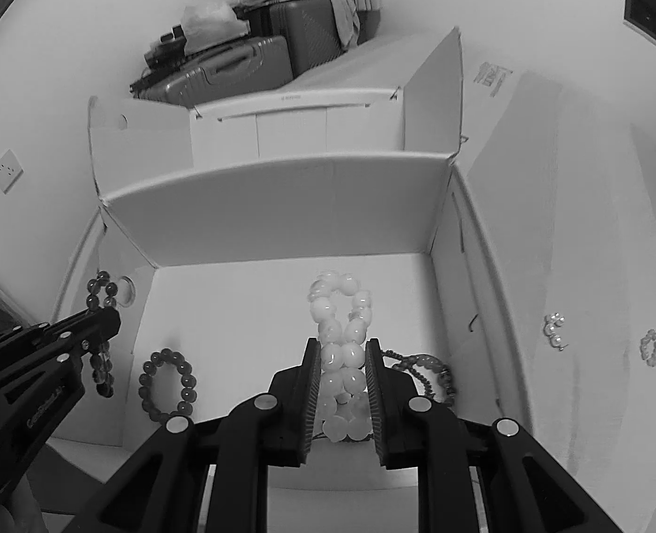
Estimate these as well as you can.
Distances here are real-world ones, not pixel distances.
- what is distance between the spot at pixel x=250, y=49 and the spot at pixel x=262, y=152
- approximately 49.0 cm
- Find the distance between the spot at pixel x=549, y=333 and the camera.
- approximately 21.7 cm
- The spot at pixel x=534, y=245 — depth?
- approximately 28.4 cm
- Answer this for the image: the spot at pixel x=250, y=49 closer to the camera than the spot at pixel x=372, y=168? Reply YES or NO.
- NO
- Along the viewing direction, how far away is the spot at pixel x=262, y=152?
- approximately 41.4 cm
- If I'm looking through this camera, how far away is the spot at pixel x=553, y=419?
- approximately 17.0 cm
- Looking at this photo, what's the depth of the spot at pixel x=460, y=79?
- approximately 17.0 cm
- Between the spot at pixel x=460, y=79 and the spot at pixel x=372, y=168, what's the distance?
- approximately 10.4 cm
